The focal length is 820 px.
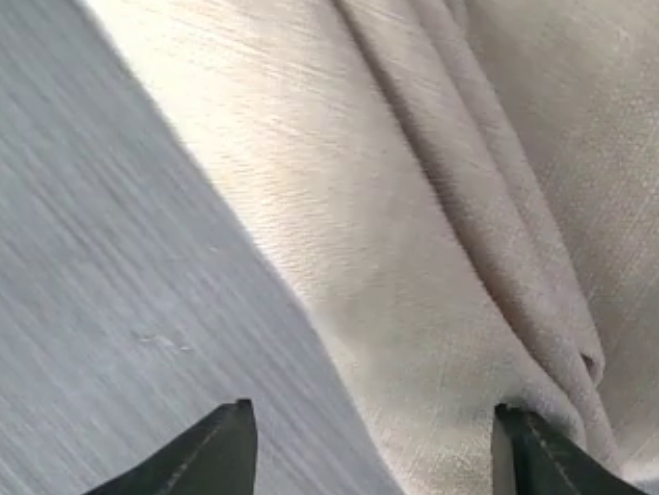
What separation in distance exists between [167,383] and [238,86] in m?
0.10

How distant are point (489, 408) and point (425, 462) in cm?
2.3

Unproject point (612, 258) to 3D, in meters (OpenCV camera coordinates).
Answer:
(0.053, 0.002, 0.148)

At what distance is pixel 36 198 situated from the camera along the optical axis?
0.677 feet

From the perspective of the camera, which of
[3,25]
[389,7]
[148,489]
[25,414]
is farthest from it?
[25,414]

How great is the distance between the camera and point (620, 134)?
5.49 inches

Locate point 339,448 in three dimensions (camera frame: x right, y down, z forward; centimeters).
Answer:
(0.3, 5.0, 19.9)

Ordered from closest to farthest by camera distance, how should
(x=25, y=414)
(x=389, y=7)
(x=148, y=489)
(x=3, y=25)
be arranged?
(x=148, y=489), (x=389, y=7), (x=3, y=25), (x=25, y=414)

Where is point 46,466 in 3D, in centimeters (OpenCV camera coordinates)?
(-8.6, 6.7, 24.9)

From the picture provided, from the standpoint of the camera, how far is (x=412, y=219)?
136 mm

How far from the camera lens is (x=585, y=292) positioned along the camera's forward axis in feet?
0.50

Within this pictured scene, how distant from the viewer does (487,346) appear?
13.8 centimetres

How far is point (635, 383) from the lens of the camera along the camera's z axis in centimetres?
15.4

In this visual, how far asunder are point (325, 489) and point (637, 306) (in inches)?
3.85

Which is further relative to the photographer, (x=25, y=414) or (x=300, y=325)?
(x=25, y=414)

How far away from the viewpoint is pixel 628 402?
0.512ft

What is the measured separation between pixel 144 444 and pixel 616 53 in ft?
0.53

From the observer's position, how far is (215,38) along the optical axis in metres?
0.13

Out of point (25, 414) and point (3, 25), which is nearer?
point (3, 25)

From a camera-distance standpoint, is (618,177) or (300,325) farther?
(300,325)

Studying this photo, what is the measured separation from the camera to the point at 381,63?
0.13 m

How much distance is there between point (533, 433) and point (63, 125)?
0.13 m

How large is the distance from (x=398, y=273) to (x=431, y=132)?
0.02 m
